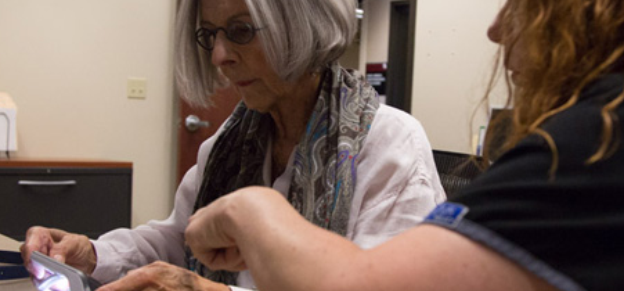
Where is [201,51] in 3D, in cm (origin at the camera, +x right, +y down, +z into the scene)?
(-26, -22, 170)

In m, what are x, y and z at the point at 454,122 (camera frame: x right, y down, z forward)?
(0.79, -0.13, 3.87)

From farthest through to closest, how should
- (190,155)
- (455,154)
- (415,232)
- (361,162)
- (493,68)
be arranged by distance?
(190,155), (455,154), (361,162), (493,68), (415,232)

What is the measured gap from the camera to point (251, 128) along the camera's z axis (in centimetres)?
158

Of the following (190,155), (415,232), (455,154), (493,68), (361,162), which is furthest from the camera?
(190,155)

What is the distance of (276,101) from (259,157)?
0.42 feet

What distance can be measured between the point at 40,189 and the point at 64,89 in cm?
85

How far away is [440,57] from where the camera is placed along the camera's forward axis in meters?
3.95

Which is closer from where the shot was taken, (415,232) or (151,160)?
(415,232)

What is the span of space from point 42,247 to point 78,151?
107 inches

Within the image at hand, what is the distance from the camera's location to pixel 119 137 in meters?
4.08

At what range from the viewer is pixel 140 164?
13.7 ft

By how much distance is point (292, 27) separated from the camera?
142 centimetres

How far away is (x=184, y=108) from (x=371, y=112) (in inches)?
111

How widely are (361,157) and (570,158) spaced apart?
803mm

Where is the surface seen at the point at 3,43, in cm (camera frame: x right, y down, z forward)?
(-158, -52, 368)

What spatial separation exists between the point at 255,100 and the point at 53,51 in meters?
2.67

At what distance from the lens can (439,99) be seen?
3.95m

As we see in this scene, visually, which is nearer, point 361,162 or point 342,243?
point 342,243

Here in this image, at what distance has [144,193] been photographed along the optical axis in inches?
165

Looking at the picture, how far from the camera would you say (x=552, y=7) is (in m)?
0.65

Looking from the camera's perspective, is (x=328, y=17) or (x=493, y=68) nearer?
(x=493, y=68)

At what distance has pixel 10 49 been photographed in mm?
3697
